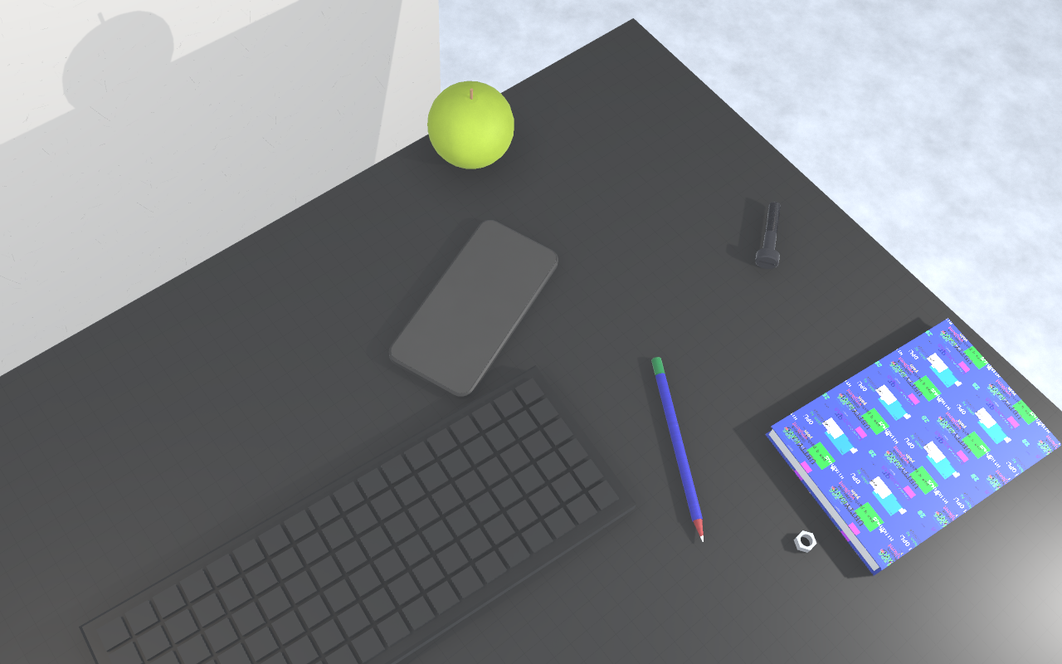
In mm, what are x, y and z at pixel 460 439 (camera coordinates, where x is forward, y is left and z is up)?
(714, 51, -78)

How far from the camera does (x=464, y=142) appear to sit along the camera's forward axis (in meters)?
0.798

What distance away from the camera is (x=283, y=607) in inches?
25.59

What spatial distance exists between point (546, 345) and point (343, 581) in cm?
23.7

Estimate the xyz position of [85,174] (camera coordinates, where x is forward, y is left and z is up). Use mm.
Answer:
(1106, 500, 176)

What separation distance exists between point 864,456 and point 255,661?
450 mm

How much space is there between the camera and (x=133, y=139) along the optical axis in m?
1.114

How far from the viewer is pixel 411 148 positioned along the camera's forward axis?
0.855 metres

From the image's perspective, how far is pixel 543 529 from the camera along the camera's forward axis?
68.7 centimetres

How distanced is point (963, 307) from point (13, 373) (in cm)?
132.6

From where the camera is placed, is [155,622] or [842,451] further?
[842,451]

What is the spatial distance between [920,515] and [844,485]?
57 millimetres

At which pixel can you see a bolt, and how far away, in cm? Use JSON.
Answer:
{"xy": [768, 251], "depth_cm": 80.6}

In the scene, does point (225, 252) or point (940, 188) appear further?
point (940, 188)

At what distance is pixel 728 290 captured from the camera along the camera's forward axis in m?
0.808

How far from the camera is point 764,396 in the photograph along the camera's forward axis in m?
0.765

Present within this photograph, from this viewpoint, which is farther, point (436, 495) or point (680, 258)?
point (680, 258)

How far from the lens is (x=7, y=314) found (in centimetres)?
119.0

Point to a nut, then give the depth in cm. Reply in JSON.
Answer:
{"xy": [809, 537], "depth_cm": 71.0}
